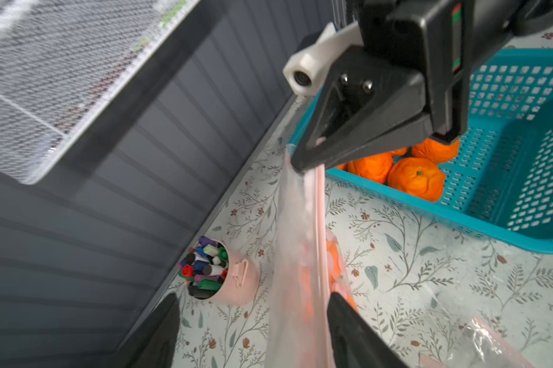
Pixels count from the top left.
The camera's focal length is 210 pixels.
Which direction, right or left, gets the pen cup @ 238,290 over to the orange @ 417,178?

Right

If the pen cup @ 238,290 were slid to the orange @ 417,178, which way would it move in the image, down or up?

Up

